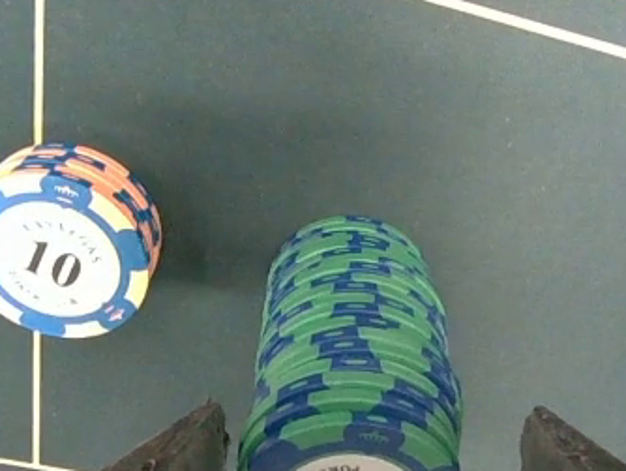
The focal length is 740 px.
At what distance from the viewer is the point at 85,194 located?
155 millimetres

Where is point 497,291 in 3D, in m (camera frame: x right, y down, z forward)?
(0.046, 0.014, 0.182)

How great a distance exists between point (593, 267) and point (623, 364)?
34mm

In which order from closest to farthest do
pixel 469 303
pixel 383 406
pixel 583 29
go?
pixel 383 406 → pixel 583 29 → pixel 469 303

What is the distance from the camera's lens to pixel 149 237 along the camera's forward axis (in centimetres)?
16.6

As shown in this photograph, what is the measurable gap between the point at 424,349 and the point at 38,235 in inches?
3.32

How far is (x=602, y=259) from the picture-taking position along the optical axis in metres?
0.176

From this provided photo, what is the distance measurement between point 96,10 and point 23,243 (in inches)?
1.95

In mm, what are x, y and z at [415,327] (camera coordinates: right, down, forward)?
(20, 18, 139)

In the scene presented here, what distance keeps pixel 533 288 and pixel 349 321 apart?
0.067m

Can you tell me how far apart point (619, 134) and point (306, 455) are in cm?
10.0

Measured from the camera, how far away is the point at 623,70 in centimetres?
15.5

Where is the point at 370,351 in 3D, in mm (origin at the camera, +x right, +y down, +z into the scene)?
(10, 20, 126)

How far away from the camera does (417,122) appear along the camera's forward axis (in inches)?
6.41

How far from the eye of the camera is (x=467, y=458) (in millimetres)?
208

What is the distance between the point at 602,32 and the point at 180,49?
0.087 m

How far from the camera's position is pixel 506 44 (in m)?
0.154

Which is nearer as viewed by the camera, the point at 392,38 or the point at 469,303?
the point at 392,38

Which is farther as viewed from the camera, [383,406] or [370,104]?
[370,104]

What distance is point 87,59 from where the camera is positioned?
160 millimetres

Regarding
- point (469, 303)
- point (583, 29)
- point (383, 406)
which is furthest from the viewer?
point (469, 303)

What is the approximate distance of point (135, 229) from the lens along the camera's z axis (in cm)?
15.9

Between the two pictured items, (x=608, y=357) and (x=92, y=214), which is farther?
(x=608, y=357)
